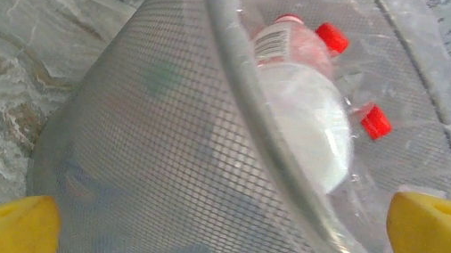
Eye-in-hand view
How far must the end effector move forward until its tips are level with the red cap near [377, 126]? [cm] Estimated 17.2 cm.
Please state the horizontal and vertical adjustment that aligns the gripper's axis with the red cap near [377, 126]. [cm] Shift 12.7 cm to the right and 8.2 cm down.
